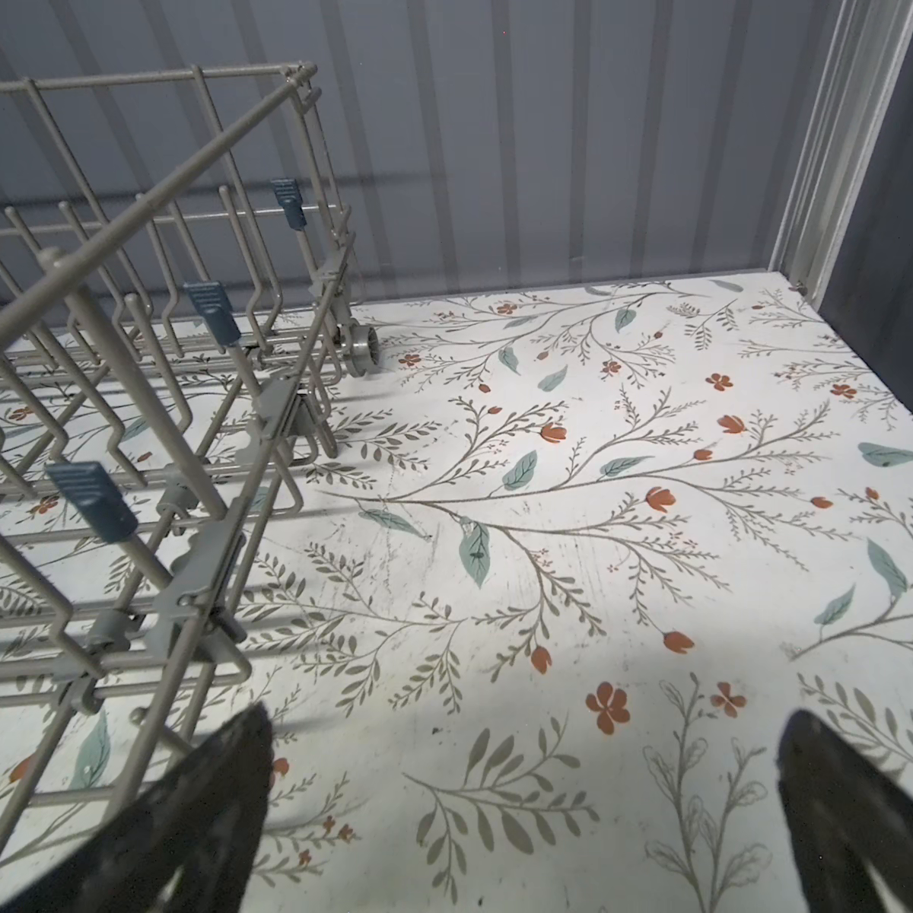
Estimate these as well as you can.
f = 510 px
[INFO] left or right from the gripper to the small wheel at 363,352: left
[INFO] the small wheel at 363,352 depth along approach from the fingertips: 25.6 centimetres
